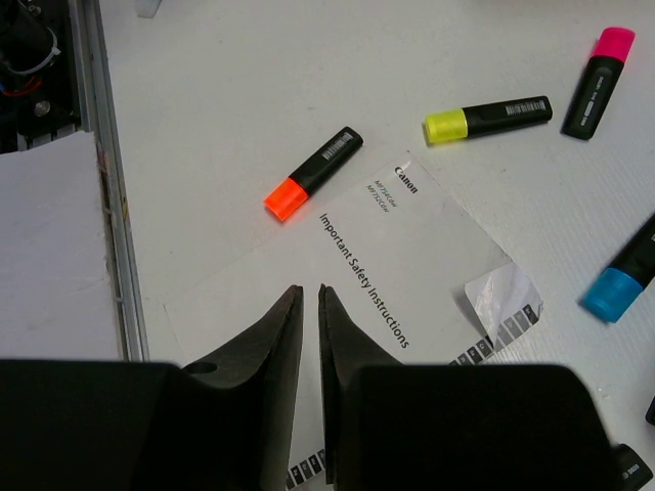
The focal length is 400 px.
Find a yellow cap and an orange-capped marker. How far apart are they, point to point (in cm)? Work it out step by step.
Yellow cap: at (444, 127), depth ≈ 34.8 cm
Orange-capped marker: at (308, 178), depth ≈ 35.5 cm
Gap in the image plane ≈ 12.6 cm
Depth gap = 35.5 - 34.8 = 0.7 cm
Total distance = √(gap in the image plane² + depth gap²) = √(12.6² + 0.7²) = 12.6 cm
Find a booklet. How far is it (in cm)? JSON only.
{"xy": [420, 276], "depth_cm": 30.8}
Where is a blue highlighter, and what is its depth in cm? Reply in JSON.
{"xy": [628, 273], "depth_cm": 28.9}
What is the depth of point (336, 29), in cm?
41.6
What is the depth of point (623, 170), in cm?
32.5
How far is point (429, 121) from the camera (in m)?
0.352
